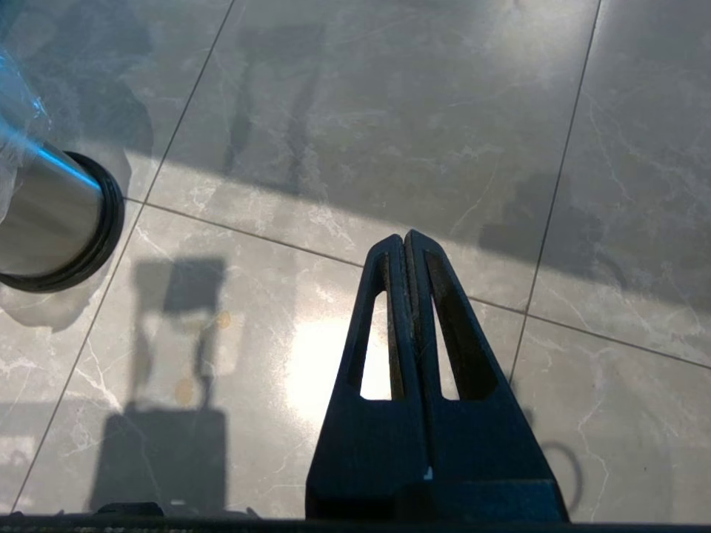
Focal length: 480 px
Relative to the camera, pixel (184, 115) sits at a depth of 76 cm.
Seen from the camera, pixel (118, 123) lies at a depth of 77 cm.
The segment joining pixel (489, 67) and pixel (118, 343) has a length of 69 cm.
